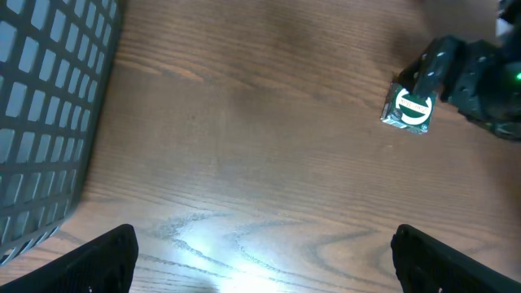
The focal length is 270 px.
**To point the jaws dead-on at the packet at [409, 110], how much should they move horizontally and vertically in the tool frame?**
right 8.3 in, down 1.9 in

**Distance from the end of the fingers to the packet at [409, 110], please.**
14.4 in

